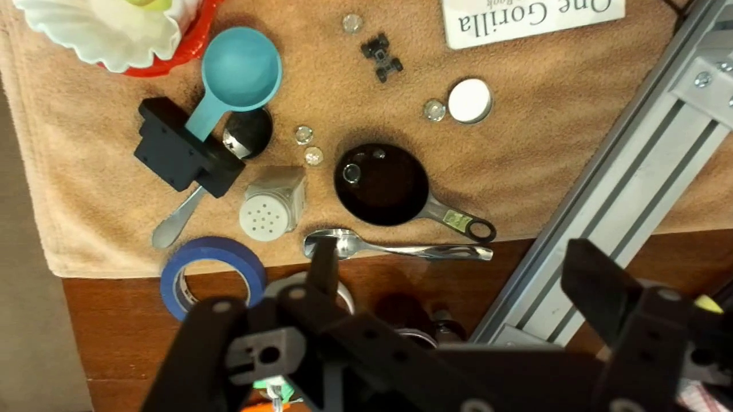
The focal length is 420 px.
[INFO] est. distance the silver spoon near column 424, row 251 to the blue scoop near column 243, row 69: 26 centimeters
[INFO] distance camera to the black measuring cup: 44 centimeters
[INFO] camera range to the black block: 37 centimeters
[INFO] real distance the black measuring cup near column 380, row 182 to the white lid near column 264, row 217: 14 centimeters
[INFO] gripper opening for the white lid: 4 centimeters
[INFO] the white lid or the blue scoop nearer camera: The white lid
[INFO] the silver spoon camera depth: 47 centimeters
